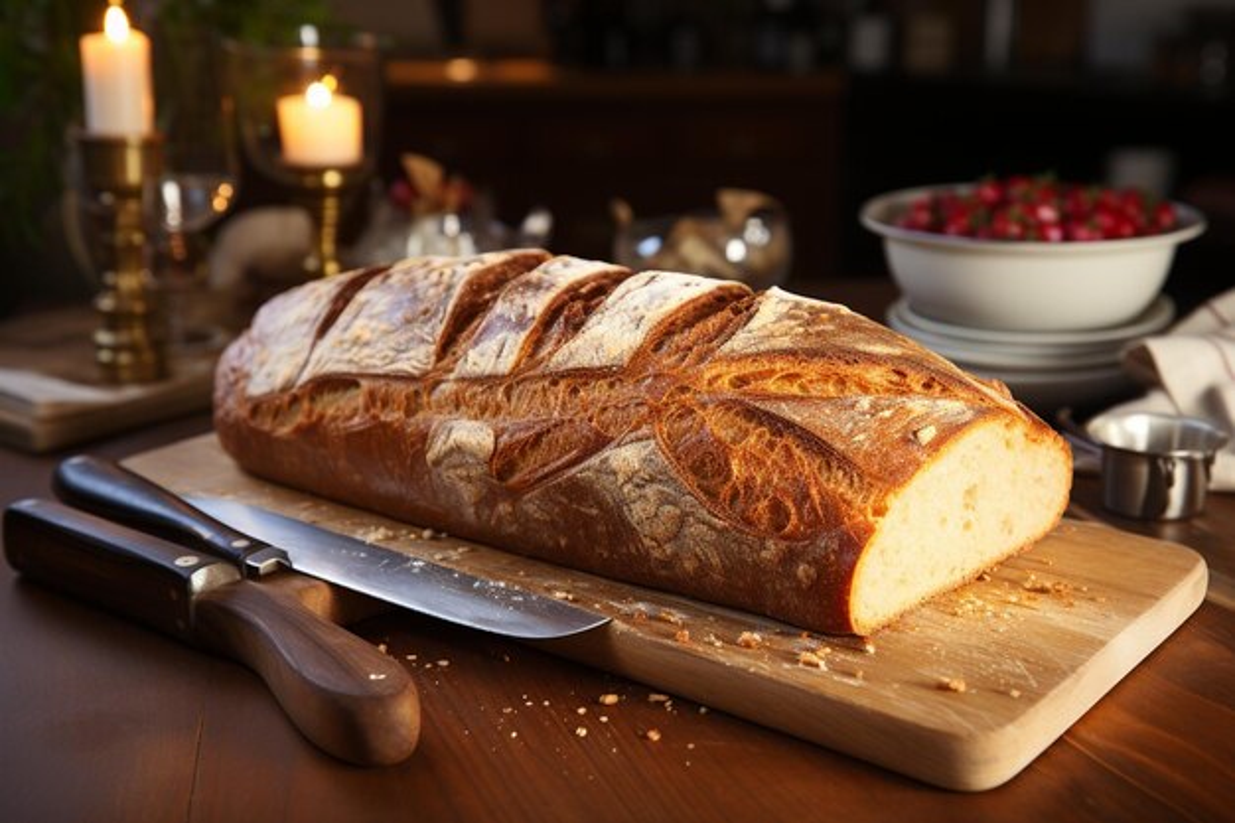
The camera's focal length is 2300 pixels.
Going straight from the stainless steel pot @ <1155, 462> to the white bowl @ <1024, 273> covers 17.1 centimetres.
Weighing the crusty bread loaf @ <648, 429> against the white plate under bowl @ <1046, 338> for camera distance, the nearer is the crusty bread loaf.
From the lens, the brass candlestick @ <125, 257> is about 117.3 centimetres away.
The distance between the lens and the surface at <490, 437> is 93.2 centimetres.
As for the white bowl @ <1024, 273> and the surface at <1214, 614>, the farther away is the white bowl @ <1024, 273>.
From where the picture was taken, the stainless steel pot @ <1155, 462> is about 97.4 centimetres away.
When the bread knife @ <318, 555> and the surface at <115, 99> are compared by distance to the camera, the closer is the bread knife @ <318, 555>.
